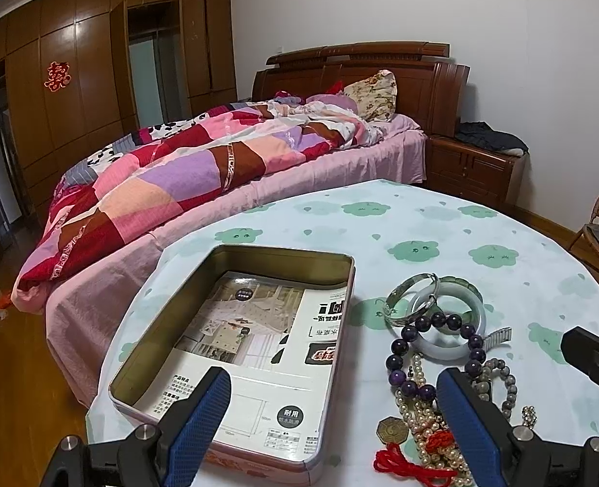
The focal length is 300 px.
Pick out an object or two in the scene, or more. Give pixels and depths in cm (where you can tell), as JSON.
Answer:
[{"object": "red cord", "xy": [409, 464]}, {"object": "silver bangle", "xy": [409, 292]}, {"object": "pink tin box", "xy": [232, 357], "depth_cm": 23.5}, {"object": "purple bead bracelet", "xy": [441, 348]}]

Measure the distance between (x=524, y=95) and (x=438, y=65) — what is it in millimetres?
540

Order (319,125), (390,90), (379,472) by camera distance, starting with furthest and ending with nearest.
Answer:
1. (390,90)
2. (319,125)
3. (379,472)

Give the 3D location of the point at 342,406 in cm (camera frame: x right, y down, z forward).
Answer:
(3.0, 11.7, 19.1)

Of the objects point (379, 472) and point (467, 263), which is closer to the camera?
point (379, 472)

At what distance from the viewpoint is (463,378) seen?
0.086 metres

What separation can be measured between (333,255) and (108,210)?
786mm

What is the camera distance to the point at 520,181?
1.431 m

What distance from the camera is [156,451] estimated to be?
0.198 feet

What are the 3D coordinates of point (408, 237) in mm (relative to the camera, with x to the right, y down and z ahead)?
(141, -10, 371)

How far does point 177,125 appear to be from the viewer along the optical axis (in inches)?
76.92

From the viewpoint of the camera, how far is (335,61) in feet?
6.597

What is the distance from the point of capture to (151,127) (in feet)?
6.222

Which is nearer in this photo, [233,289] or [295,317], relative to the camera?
[295,317]

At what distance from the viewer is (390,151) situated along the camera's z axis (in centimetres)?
137.6

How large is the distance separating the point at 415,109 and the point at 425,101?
85mm

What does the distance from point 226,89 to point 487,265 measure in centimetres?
363.9

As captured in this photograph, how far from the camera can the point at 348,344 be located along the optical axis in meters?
0.242
